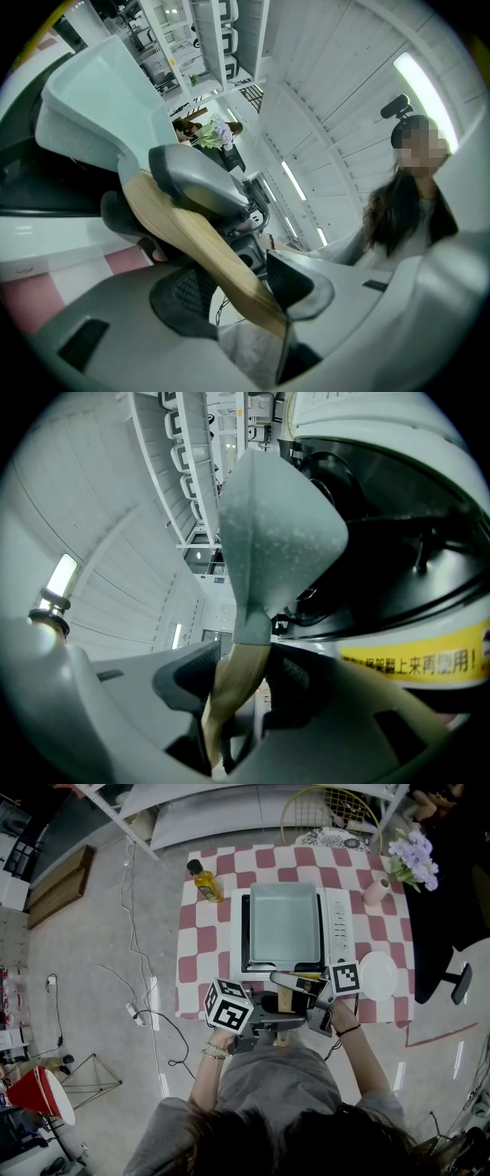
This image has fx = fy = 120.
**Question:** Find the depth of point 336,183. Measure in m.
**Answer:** Point 336,183 sits 2.13 m from the camera.

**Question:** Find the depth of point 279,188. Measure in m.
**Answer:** Point 279,188 sits 4.76 m from the camera.

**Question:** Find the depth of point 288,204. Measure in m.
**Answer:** Point 288,204 sits 4.54 m from the camera.

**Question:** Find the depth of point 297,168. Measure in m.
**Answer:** Point 297,168 sits 3.31 m from the camera.

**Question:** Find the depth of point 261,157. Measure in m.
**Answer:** Point 261,157 sits 4.61 m from the camera.

